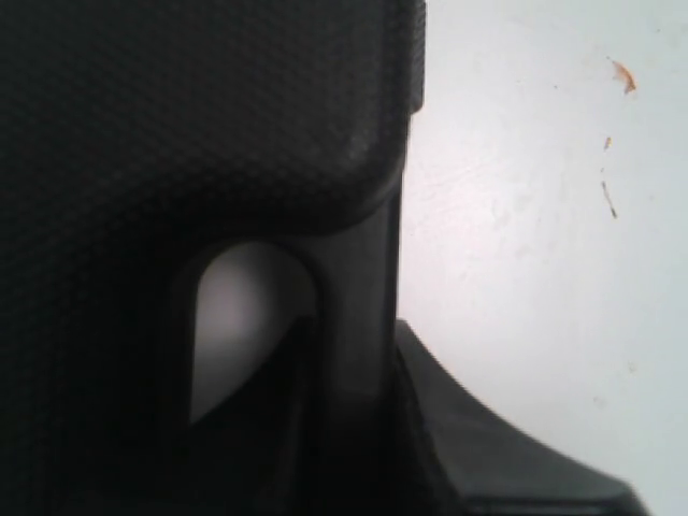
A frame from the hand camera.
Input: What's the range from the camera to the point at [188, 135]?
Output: About 7.5 centimeters
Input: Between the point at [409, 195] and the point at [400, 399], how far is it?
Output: About 5.9 centimeters
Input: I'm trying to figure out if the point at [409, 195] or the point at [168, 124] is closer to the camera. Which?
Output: The point at [168, 124]
